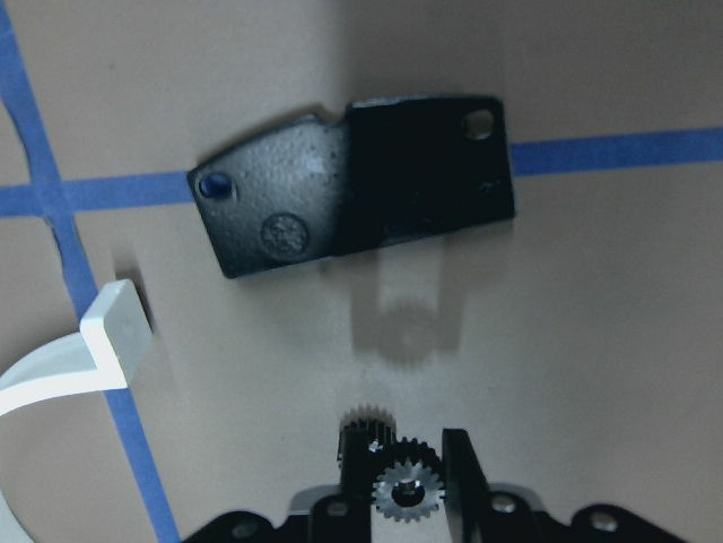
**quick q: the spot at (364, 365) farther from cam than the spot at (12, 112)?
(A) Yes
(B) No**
(A)

